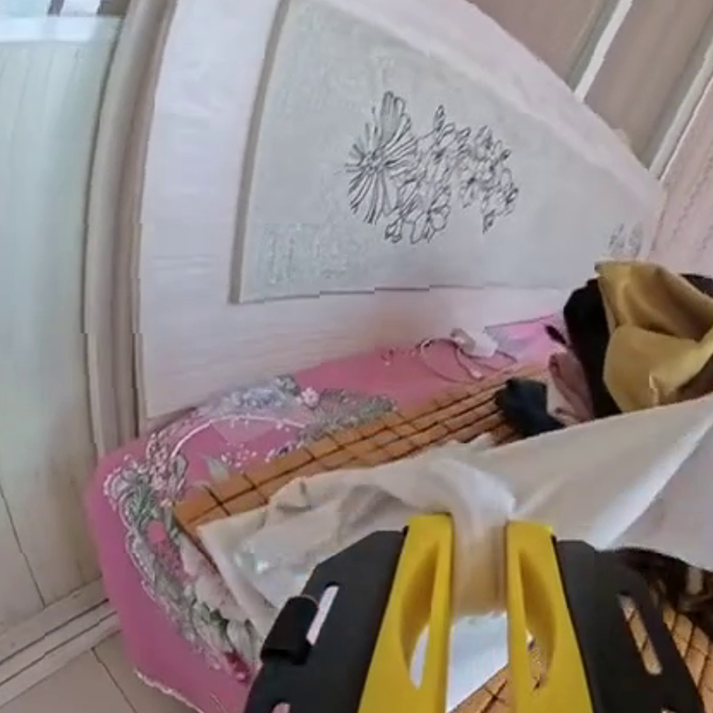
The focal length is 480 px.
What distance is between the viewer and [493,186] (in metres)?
0.82

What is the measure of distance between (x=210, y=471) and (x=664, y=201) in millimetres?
1982

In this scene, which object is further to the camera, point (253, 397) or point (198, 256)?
point (253, 397)

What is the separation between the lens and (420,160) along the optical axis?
0.67 meters

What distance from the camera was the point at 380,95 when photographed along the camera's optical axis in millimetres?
569

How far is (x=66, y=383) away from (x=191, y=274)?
0.20 metres

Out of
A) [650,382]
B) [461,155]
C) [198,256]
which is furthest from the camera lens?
[461,155]

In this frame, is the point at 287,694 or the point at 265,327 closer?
the point at 287,694

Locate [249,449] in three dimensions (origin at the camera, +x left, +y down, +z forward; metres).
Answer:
(0.115, 0.092, 0.512)

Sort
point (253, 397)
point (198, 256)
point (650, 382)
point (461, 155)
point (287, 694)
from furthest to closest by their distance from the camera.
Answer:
point (461, 155), point (253, 397), point (198, 256), point (650, 382), point (287, 694)

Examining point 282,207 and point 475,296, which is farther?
point 475,296

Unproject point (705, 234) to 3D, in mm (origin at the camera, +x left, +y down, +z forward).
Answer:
(-1349, -603, 1654)

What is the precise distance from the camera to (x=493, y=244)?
894 millimetres

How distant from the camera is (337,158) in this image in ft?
1.87

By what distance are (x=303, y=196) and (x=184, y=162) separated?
15.3 centimetres

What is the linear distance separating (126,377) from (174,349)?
0.06 m

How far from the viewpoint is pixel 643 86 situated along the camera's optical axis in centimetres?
146.8

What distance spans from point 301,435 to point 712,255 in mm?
1901

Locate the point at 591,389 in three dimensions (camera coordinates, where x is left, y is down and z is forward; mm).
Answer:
(-280, 29, 539)

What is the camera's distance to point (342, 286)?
665 mm

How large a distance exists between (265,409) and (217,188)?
0.829 feet

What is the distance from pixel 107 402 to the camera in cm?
52.5

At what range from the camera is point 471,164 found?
75.0 cm
